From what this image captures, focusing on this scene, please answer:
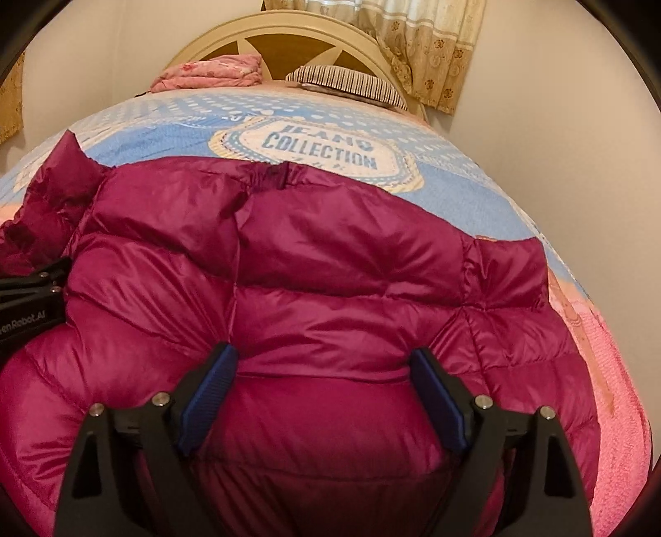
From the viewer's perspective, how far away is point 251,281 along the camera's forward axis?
11.6 centimetres

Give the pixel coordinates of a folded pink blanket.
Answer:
(210,72)

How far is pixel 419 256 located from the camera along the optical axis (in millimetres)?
119

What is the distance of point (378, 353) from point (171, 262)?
0.10 metres

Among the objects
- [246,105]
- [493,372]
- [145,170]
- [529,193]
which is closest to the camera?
[493,372]

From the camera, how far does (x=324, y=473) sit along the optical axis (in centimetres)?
6.5

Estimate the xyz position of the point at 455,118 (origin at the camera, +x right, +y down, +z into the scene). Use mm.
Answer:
(943, -1162, 1348)

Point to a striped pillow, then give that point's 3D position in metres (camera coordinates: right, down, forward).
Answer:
(347, 83), at (0.124, -1.008, 0.995)

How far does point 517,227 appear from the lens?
13.60 inches

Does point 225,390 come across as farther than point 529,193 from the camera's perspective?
No

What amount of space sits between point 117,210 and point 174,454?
0.427 feet

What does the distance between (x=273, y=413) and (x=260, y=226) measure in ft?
0.27

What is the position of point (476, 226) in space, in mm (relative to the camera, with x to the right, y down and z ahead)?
(207, -73, 290)

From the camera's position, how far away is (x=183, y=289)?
101 millimetres

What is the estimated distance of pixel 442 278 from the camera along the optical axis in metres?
0.12

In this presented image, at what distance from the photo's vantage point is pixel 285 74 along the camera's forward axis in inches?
46.21

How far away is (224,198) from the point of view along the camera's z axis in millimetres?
117

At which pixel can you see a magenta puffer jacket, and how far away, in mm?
[330,264], 115 mm

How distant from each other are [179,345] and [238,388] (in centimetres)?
3.2

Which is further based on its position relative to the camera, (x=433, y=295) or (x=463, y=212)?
(x=463, y=212)
